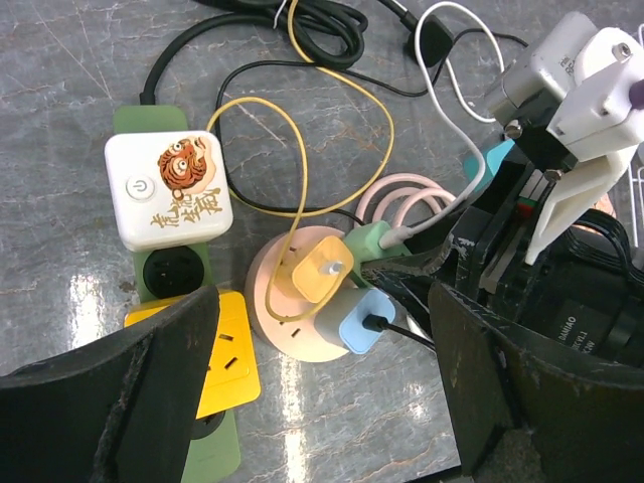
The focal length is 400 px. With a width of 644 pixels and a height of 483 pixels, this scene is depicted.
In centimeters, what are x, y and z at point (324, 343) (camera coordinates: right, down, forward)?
(-0.2, 7.4, 29.1)

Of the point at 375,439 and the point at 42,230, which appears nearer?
the point at 42,230

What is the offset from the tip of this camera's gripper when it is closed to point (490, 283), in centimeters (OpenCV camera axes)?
(6.7, -0.2, 0.8)

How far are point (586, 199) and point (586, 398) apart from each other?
12.4 cm

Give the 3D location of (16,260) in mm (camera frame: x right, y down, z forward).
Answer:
(-196, 11, 246)

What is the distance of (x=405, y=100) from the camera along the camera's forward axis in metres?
0.373

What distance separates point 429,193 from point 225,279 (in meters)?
0.197

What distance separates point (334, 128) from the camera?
13.42 inches

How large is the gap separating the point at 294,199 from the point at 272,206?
20mm

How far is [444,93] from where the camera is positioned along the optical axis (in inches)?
15.49

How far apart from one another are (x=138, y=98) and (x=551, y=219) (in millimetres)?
275

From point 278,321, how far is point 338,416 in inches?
4.26

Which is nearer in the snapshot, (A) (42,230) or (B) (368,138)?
(A) (42,230)

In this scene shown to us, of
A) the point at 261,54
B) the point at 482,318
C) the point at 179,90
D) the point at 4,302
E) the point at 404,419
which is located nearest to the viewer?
the point at 482,318

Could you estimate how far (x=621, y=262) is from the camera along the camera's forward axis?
0.162 metres

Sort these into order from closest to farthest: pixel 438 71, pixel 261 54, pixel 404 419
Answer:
pixel 261 54 < pixel 404 419 < pixel 438 71

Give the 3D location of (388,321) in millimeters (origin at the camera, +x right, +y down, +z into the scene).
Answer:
(41, 53, 266)

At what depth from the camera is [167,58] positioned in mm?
288

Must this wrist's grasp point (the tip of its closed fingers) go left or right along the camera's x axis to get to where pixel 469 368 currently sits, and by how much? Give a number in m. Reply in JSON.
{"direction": "right", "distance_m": 0.040}

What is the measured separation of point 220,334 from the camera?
20.4cm

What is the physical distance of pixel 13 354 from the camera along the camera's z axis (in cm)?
24.1

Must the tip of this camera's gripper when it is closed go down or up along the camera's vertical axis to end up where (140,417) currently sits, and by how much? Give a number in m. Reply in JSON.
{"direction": "down", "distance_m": 0.020}

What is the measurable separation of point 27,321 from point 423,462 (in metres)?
0.328

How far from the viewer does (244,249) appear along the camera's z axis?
0.302m

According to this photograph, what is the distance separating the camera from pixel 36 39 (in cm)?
25.9

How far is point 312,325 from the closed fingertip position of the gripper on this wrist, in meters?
0.142
